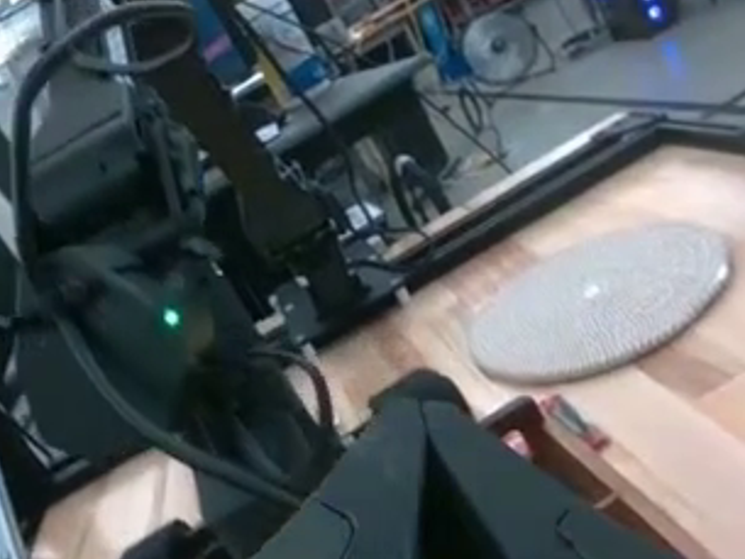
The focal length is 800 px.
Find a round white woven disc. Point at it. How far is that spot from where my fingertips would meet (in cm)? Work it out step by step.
Where the fingertips would meet: at (421, 426), depth ≈ 10.9 cm
Round white woven disc: at (614, 296), depth ≈ 56.9 cm
Forward = object depth - fingertip depth = 56.9 - 10.9 = 46.0 cm
Right of the fingertips ≈ 18.3 cm
Down from the fingertips ≈ -1.5 cm
Straight-line distance = sqrt(forward^2 + right^2 + down^2) = sqrt(46.0^2 + 18.3^2 + (-1.5)^2) = 49.5 cm
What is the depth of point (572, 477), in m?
0.374
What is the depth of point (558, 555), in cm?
6.5
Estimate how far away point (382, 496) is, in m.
0.076
